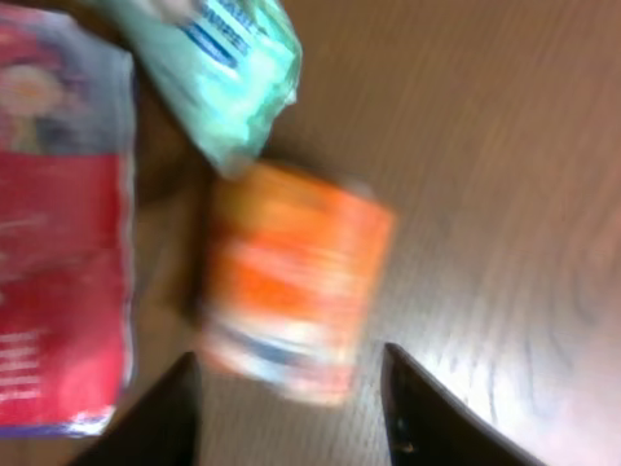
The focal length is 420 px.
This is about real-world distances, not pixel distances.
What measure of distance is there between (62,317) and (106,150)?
49 mm

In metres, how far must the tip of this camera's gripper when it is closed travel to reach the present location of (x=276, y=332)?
0.06

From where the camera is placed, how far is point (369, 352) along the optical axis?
188mm

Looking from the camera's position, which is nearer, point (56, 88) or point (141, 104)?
point (56, 88)

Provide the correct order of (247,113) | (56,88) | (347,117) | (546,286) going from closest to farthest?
(56,88)
(247,113)
(347,117)
(546,286)

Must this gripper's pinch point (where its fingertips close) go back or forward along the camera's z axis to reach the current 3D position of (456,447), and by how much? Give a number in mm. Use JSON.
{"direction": "back", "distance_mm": 34}

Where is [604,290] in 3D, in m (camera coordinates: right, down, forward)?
(0.138, 0.027, 0.206)

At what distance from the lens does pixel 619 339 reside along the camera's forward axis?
21.1 cm

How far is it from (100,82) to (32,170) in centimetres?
3.2

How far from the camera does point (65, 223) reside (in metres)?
0.11

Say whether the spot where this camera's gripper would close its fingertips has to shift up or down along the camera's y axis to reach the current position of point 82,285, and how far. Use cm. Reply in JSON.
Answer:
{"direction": "up", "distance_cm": 2.0}

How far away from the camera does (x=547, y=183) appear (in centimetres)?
19.6

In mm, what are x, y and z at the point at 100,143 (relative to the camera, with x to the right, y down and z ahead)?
(-60, -26, 116)

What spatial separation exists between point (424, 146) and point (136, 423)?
15.6 centimetres

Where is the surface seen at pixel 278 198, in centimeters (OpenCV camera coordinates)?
(-1.1, -1.2, 14.5)

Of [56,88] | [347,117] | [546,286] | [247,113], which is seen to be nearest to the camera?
[56,88]

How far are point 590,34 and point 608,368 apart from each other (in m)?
0.15

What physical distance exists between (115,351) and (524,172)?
0.592ft

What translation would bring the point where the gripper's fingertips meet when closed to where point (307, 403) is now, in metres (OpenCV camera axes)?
(0.005, 0.040, 0.090)

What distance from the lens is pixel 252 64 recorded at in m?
0.13

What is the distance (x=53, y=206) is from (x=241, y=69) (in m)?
0.07

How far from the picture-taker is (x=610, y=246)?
205 mm

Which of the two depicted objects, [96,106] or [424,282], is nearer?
[96,106]

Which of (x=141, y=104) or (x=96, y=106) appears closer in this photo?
(x=96, y=106)

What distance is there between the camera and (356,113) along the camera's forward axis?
0.579 ft

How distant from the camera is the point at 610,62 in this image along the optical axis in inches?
7.70

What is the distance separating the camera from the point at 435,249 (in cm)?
18.9
